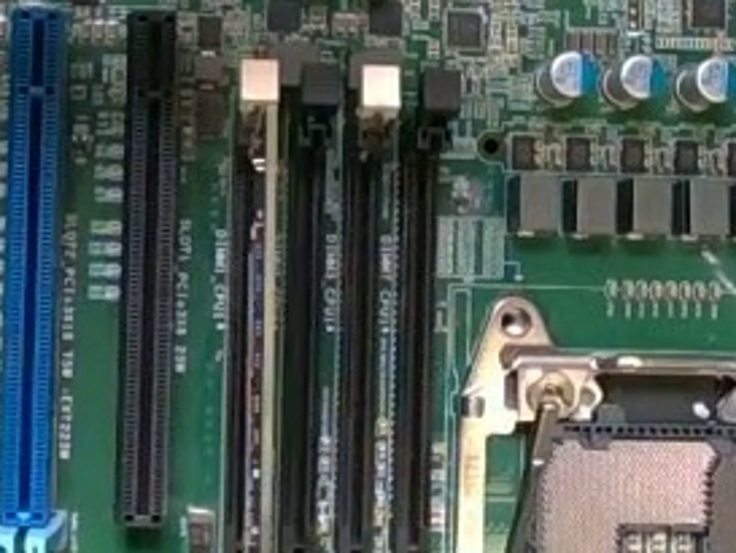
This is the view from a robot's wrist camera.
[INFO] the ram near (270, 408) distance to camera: 192 mm
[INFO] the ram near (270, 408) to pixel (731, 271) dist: 90 mm
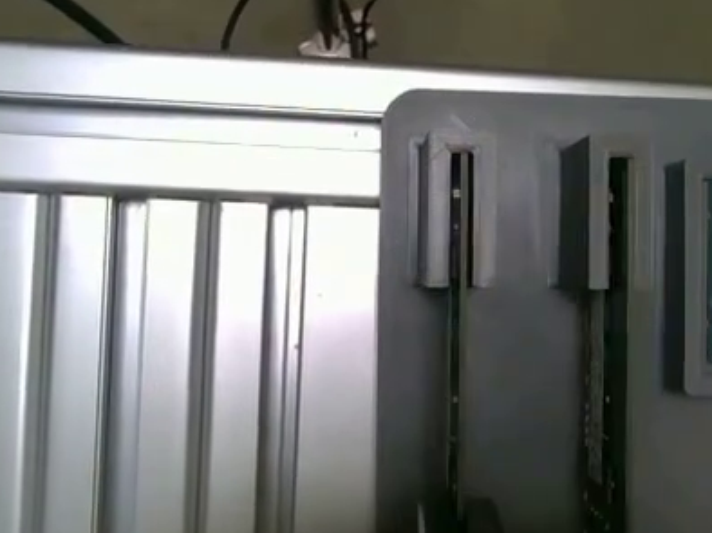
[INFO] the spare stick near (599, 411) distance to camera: 162 mm
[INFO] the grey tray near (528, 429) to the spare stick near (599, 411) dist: 19 mm
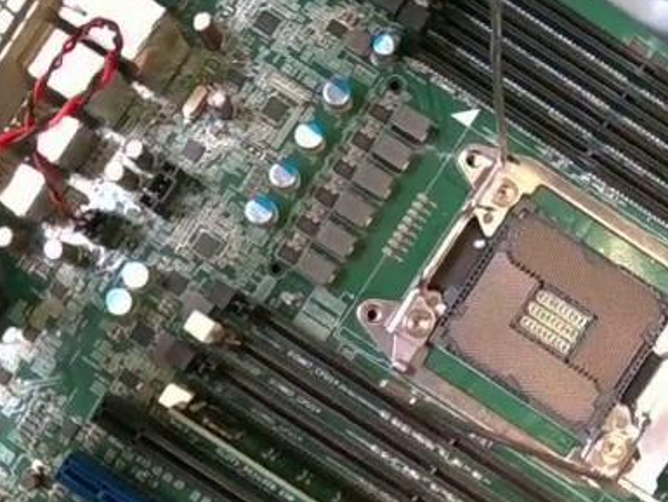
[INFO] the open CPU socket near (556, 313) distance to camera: 207 mm
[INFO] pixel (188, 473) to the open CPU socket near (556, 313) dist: 121 mm
